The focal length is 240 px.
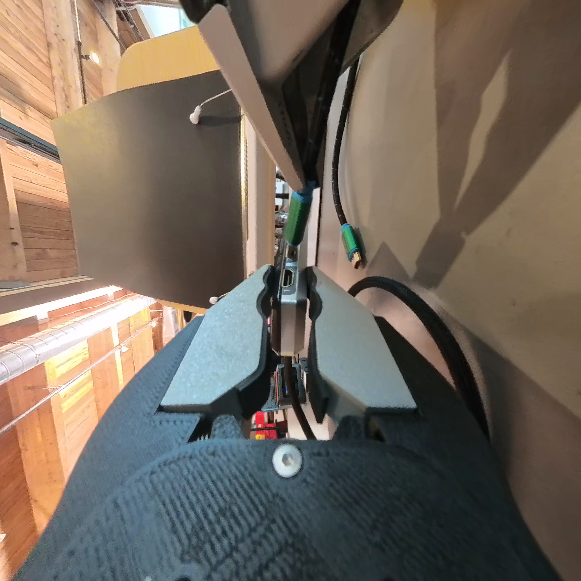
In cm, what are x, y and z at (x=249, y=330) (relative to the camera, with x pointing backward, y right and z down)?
(-8.8, -1.5, 1.5)

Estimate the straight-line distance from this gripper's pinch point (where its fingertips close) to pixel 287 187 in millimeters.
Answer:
354

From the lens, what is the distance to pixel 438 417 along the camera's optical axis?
0.201ft

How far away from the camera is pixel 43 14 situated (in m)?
3.12

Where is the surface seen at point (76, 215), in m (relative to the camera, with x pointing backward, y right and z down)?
(-0.481, -0.423, -0.148)

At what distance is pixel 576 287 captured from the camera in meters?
0.07

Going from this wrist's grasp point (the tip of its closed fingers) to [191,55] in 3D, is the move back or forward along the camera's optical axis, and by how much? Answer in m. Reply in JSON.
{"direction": "forward", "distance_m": 0.121}

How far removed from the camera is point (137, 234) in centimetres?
38.9

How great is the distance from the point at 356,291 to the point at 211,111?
0.27 metres

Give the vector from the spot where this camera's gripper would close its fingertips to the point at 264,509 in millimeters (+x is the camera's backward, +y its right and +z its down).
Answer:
(109, -4, 54)

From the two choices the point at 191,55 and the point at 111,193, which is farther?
the point at 111,193

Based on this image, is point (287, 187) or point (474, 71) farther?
point (287, 187)

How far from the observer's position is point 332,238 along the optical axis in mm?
285

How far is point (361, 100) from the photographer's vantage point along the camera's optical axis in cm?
20.3

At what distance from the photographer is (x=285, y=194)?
1.541ft

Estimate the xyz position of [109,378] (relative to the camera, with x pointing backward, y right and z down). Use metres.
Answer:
(-3.923, -2.915, 1.410)

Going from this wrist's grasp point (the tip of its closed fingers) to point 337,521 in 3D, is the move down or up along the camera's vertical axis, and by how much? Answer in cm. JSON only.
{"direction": "down", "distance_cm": 5.4}

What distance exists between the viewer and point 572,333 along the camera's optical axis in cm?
6.9

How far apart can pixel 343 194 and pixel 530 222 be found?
18.4 cm

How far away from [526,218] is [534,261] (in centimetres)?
1.5

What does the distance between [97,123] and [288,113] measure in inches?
17.09

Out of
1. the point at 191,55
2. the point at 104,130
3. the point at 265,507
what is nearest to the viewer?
the point at 265,507

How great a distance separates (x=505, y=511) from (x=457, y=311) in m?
0.08

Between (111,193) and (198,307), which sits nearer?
(198,307)

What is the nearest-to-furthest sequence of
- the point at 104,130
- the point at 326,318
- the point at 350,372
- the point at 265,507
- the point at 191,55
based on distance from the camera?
the point at 265,507 → the point at 350,372 → the point at 326,318 → the point at 191,55 → the point at 104,130

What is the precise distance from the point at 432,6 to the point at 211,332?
188 mm

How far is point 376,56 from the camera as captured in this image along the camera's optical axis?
0.18m
